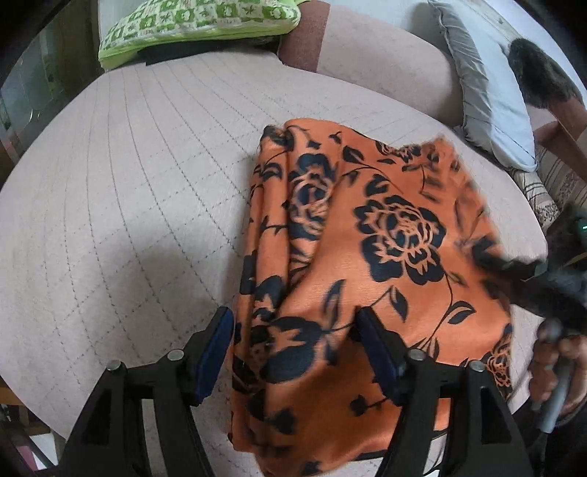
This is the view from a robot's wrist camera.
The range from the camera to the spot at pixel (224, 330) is 9.7 cm.
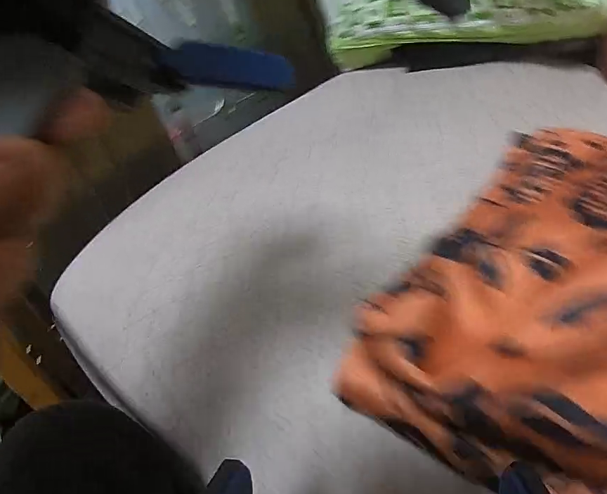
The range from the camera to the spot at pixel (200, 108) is 112.2 cm.
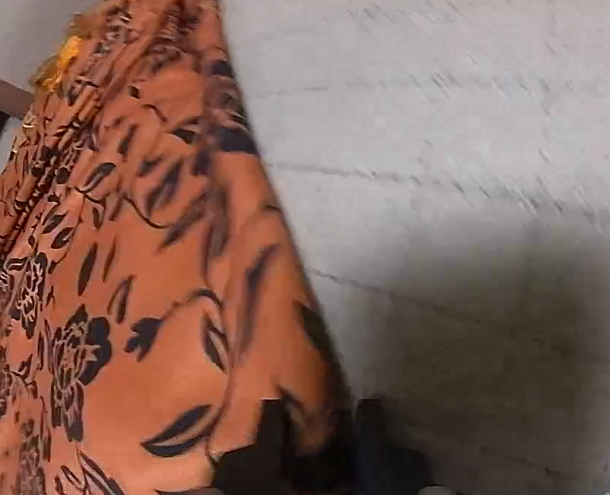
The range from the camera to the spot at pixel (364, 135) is 13.2 cm.
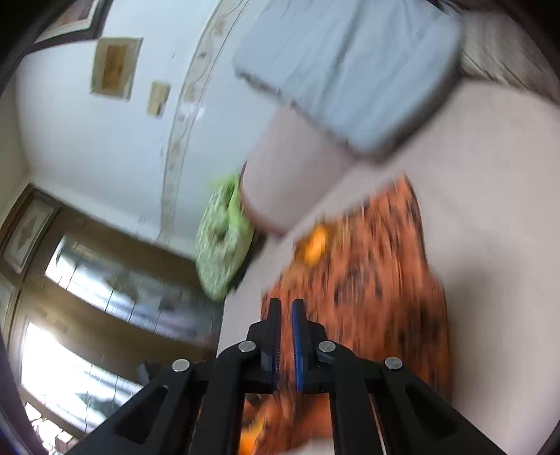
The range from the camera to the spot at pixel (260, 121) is 73.0 cm.
